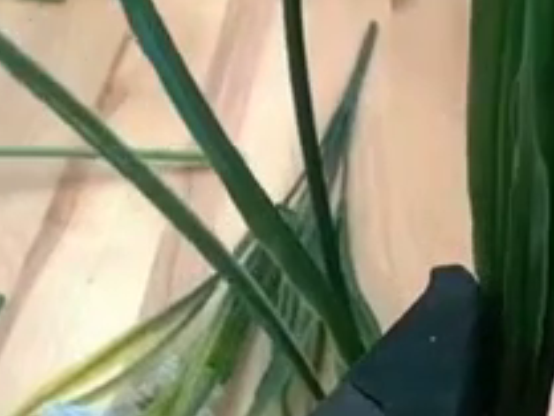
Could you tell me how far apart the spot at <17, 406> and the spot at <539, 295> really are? ~10 inches
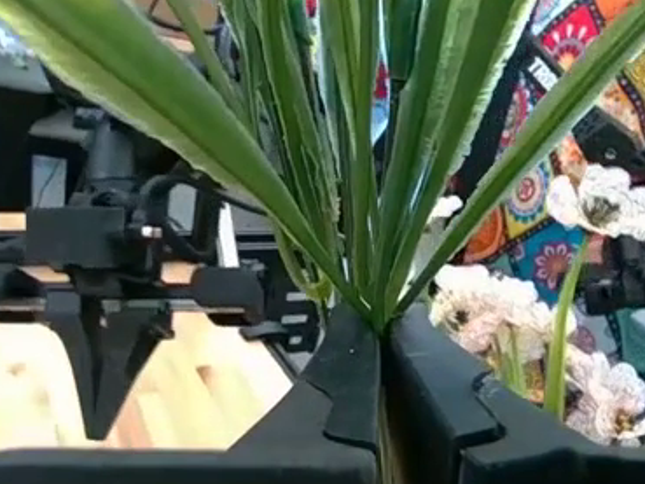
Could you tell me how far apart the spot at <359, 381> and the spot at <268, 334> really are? ~25 inches
